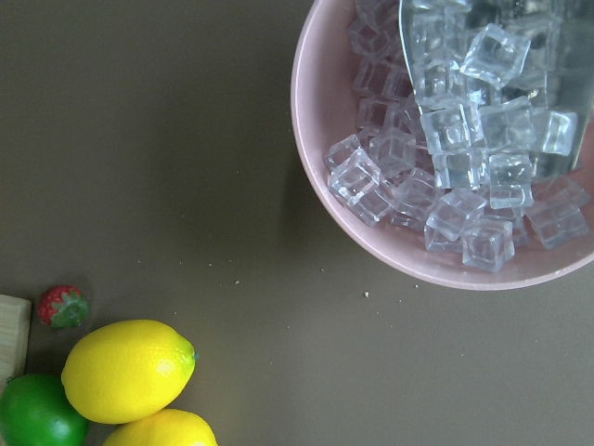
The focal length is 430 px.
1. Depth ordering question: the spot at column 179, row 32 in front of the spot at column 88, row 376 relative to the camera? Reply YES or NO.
NO
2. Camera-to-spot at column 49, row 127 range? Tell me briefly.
Close to 13.1 in.
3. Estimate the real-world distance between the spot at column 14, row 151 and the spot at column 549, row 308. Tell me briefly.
Best guess: 16.8 in.
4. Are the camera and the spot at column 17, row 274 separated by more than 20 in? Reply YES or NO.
NO
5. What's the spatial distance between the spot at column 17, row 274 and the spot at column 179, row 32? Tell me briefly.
Around 9.0 in.
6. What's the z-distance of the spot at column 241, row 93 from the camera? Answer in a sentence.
The camera is 12.6 in from the spot at column 241, row 93.
